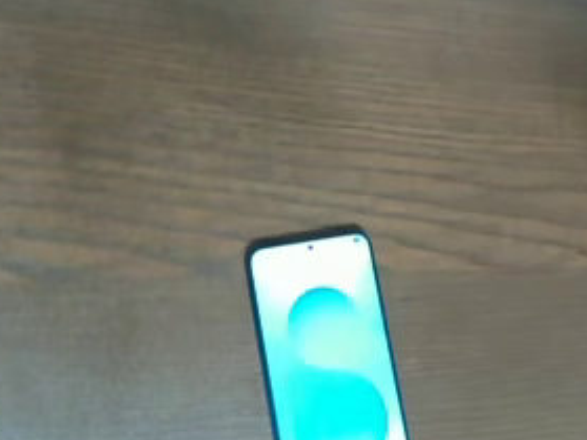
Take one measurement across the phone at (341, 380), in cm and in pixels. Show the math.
Physical size ≈ 7.4 cm
Edge pixels: (268, 393), (395, 372)
Size in pixels = sqrt((395 - 268)^2 + (393 - 372)^2) = 129 px
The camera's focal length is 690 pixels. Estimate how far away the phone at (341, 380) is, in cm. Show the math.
Distance from the camera = focal length * physical size / size in pixels = 690 * 7.4 / 129 = 39.6 cm
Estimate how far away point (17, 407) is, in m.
0.33
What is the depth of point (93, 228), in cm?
36.2
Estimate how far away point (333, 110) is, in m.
0.42
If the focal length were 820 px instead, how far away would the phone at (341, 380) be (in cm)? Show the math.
Distance from the camera = focal length * physical size / size in pixels = 820 * 7.4 / 129 = 47.0 cm
